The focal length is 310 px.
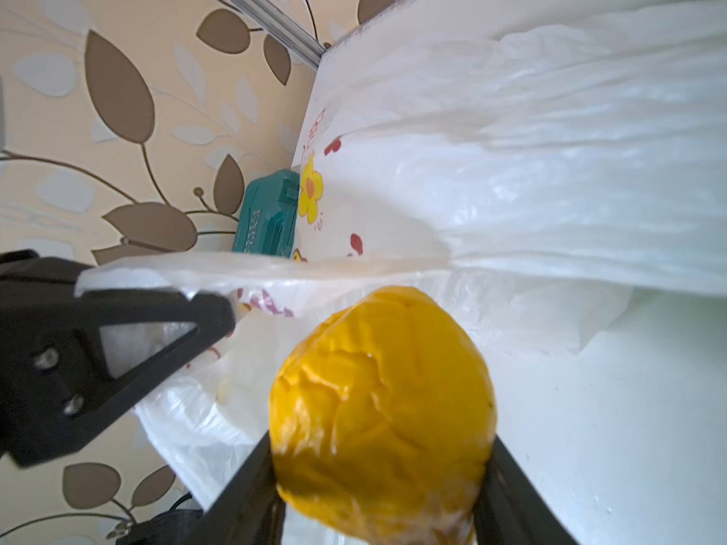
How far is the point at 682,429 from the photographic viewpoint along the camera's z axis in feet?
0.51

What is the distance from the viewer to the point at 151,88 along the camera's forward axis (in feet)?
1.77

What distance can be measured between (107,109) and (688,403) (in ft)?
2.48

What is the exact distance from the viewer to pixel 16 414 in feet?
0.38

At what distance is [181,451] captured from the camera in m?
0.15

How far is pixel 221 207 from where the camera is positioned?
63.8 cm

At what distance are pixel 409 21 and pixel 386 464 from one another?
0.52m

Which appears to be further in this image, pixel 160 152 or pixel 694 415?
pixel 160 152

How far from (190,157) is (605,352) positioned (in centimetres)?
67.7

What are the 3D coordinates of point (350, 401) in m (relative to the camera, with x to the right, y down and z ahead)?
(-0.003, 0.027, 0.069)

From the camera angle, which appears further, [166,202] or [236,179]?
[236,179]

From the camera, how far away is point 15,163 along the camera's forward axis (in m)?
0.46

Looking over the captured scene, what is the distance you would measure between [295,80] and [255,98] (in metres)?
0.11

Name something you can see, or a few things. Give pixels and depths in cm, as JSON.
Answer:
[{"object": "orange pear", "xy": [383, 405], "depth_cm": 6.7}]

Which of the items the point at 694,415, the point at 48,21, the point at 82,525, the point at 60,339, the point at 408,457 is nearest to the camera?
the point at 408,457

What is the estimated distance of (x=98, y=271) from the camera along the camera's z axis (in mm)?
134

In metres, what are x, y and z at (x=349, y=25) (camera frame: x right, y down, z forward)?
(-0.027, -0.444, 0.582)

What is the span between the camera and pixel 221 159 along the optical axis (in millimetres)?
623
